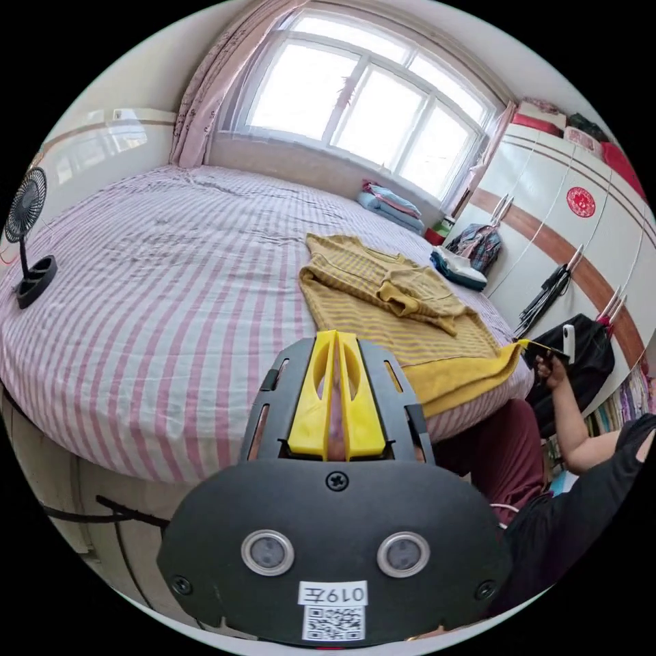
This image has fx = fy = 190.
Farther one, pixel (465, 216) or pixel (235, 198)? pixel (465, 216)
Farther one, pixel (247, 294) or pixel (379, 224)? pixel (379, 224)
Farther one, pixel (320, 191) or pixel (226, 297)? pixel (320, 191)
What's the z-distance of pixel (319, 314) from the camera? 0.350 metres
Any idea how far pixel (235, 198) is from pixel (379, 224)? 0.936 metres
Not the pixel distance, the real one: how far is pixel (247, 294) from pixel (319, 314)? 0.142 metres
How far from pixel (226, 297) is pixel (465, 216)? 2.597 metres
